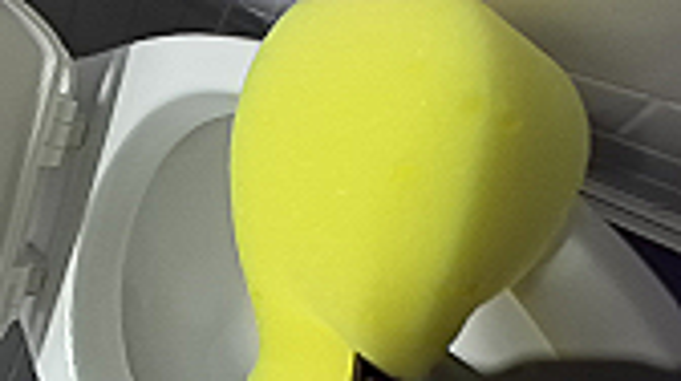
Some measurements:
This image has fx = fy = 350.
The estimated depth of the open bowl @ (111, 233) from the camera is 336 mm.
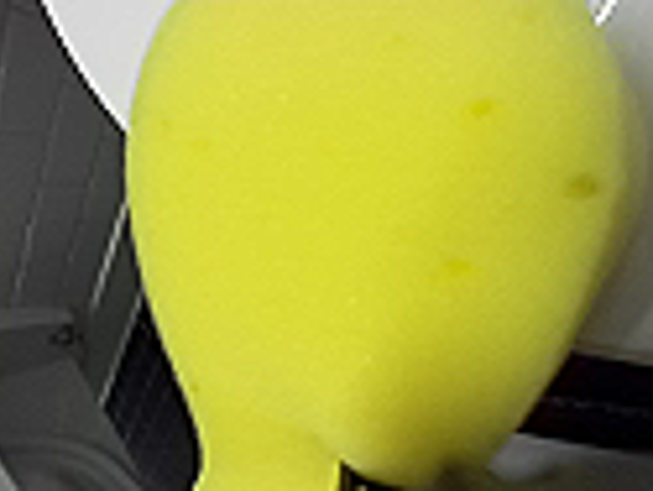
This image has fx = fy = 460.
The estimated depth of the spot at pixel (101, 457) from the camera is 734 mm.
